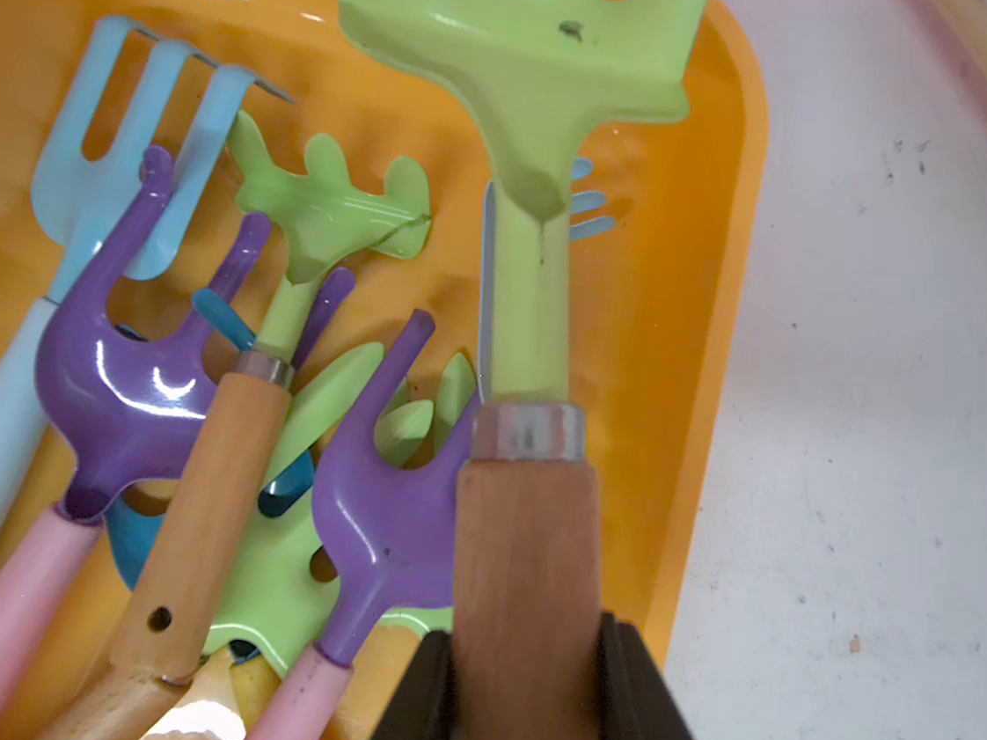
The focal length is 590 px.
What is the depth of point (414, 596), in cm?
19.1
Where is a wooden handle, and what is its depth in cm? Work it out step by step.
Pixel: (524, 577)
Endpoints: (453, 655), (597, 657)
Size in the image = √((597 - 453)² + (657 - 655)²) = 144 px
Actual size ≈ 2.1 cm
Depth = focal length · actual size / size in the image = 590 · 2.1 / 144 = 8.6 cm
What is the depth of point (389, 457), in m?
0.202
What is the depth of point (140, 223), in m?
0.191
